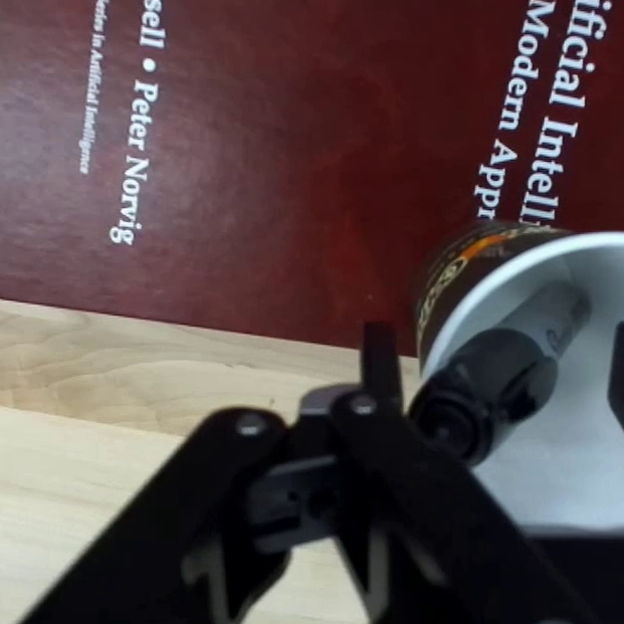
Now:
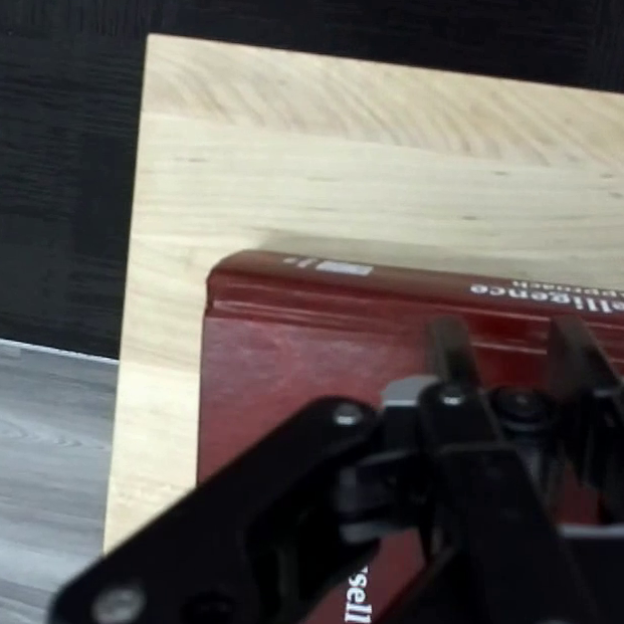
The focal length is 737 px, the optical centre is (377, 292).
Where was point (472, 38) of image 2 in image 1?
out of view
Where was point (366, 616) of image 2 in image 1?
[156, 52]
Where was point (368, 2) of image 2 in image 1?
out of view
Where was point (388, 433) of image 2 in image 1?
on the gripper
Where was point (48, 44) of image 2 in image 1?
out of view
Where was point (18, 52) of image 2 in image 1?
out of view
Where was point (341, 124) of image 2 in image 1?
out of view
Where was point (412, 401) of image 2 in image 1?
on the gripper
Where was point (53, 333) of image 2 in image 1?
out of view
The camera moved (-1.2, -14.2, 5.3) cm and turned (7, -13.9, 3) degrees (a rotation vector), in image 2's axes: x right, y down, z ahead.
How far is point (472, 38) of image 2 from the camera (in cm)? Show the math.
Same point in image 1: out of view, so can't triangulate
Depth by eye ≈ 102.5 cm
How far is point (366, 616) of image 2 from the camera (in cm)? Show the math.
Same point in image 1: (156, 52)
Lens distortion: small
Without the rotation = (156, 52) rotated by (-7, 13.9, -3) degrees = (336, 163)
Parallax in y = 163 - 616 = -453 px
Pixels from centre = 163 - 292 = -129 px
Depth = (focal length · move down - pixels from centre · move ahead) / parallax = (737 · (-14.2) - (-129) · 5.3) / (-453) = (-10465.4 - (-683.7)) / (-453) = -9781.7 / (-453) = 21.6 cm
